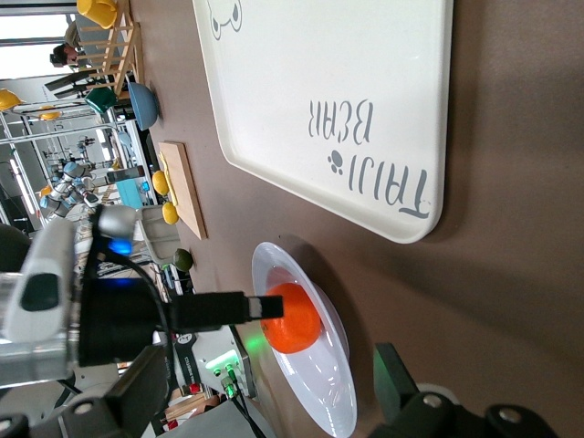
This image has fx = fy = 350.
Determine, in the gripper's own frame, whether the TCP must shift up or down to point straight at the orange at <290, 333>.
It's down in the gripper's frame.
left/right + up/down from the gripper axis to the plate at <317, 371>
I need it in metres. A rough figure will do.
Move the gripper 0.04 metres right and 0.15 metres down.
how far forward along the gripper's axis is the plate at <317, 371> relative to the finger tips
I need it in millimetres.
Around 237 millimetres forward.
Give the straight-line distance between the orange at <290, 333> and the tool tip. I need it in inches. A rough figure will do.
It measures 8 inches.
